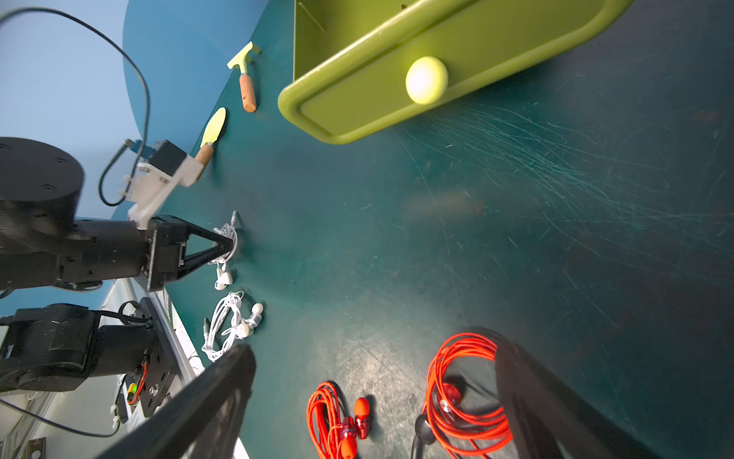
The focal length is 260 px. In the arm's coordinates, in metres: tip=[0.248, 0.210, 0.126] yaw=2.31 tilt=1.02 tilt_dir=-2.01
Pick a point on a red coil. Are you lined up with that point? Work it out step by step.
Red coil: at (465, 381)
Spot straight below the gripper: (448, 359)
Offset right in the image ≈ 0.007 m
Offset up in the image ≈ -0.013 m
Image right, in the arm's axes = (cos(yaw), sin(yaw)) = (cos(2.31), sin(2.31)) = (-0.674, 0.739)
Image up, in the arm's axes = (-sin(yaw), cos(yaw)) = (-0.739, -0.674)
Move = offset right × image right + offset up × image up = 0.007 × (-0.674, 0.739) + (-0.013) × (-0.739, -0.674) = (0.005, 0.014) m
New position = tip + move = (0.248, 0.210) + (0.005, 0.014) = (0.253, 0.224) m
Length of the move = √(0.005² + 0.014²) = 0.015 m
Lined up (within 0.02 m)? 0.015 < 0.02, so yes
